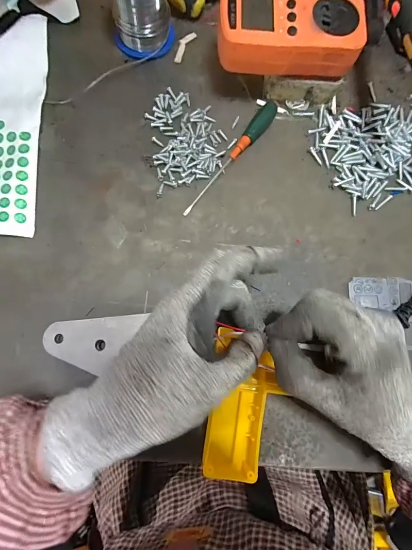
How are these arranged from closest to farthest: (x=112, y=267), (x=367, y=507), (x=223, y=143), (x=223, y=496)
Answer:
(x=112, y=267) < (x=223, y=143) < (x=223, y=496) < (x=367, y=507)

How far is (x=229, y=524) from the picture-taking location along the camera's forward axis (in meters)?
0.27

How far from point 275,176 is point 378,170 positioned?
0.11 m

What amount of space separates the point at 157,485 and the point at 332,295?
0.38 metres

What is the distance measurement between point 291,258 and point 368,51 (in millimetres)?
273

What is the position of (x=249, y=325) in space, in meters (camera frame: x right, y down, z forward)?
(0.031, 0.036, 0.203)

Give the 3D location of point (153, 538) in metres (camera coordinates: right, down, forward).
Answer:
(-0.052, 0.261, 0.275)

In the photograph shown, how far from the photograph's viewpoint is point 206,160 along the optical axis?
0.30 m

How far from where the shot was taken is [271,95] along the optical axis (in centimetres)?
31.3

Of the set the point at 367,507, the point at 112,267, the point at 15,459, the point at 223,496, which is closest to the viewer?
the point at 15,459

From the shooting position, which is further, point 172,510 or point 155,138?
point 172,510

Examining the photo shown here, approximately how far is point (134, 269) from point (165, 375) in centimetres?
14.5

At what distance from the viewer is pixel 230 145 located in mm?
304

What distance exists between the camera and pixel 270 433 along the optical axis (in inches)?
10.00

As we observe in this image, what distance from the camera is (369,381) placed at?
168 millimetres

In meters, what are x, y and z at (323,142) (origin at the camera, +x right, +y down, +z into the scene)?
(0.125, -0.140, 0.312)

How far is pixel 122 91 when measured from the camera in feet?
1.01

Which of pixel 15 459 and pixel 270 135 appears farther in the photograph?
pixel 270 135

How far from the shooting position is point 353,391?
17.4 centimetres

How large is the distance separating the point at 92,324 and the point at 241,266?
14.6 cm

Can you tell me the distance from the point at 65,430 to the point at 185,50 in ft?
1.22

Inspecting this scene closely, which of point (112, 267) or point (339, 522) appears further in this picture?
point (339, 522)

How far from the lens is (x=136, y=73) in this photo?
315 mm
